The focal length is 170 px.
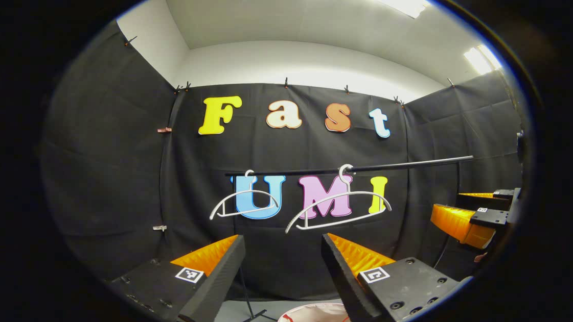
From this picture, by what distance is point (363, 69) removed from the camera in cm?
168.3

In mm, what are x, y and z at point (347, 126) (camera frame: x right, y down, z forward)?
(448, -289, 1119)

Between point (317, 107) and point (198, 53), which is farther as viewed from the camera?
point (198, 53)

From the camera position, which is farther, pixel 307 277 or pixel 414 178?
pixel 414 178

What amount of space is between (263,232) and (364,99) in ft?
4.578

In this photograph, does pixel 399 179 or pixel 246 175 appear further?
pixel 399 179

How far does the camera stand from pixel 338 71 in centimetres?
166.0

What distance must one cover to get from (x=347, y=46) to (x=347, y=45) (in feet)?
0.087

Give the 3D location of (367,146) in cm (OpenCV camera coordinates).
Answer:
(59.6, -11.9, 109.6)

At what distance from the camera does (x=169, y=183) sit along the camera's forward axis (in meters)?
0.856

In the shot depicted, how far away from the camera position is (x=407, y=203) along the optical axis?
1025mm

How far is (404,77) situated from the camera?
172.7 cm

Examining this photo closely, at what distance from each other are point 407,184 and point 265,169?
113.3 cm

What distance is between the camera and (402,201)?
1027mm

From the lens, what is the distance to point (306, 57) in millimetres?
1697

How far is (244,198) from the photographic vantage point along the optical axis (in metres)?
0.934

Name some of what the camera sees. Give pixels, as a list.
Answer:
- white laundry hamper (297, 316)
- rail (393, 166)

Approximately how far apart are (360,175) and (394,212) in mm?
483
